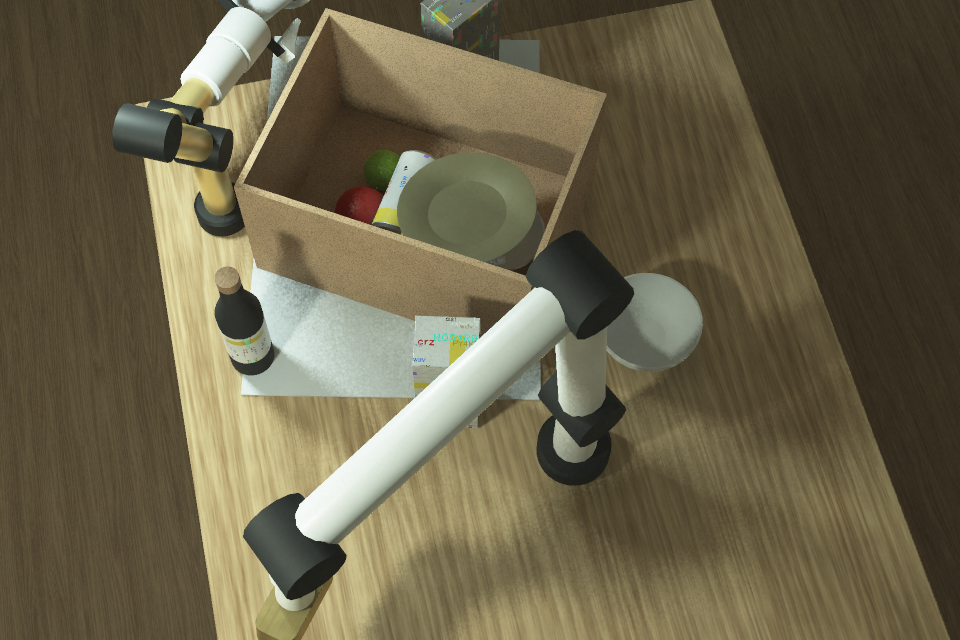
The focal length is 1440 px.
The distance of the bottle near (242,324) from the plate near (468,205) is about 34 centimetres.
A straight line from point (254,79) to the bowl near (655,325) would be 142 centimetres long.
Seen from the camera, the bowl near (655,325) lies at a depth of 199 centimetres.
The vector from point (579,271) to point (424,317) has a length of 41 centimetres.
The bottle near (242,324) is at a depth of 182 centimetres.
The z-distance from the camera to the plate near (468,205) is 193 centimetres.
